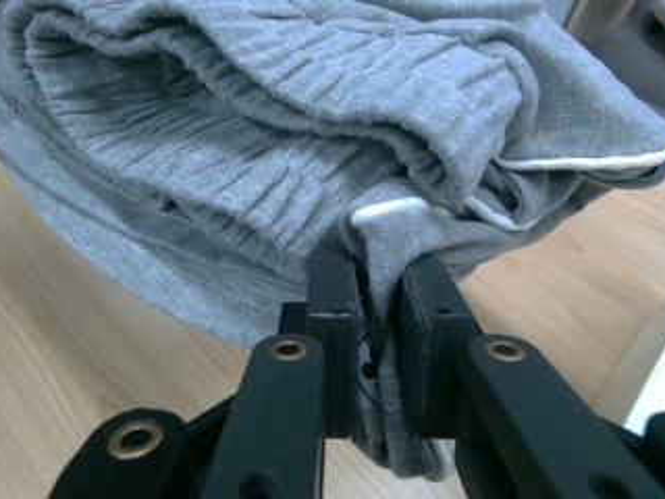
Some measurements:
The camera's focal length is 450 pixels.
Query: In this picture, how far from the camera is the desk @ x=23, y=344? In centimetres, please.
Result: 25 cm.
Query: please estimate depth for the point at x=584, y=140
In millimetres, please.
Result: 98 mm.
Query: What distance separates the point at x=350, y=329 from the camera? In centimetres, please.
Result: 8 cm.
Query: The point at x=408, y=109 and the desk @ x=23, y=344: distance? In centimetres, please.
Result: 26 cm.
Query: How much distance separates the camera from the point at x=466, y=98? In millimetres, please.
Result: 90 mm.
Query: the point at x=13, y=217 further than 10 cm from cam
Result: Yep.
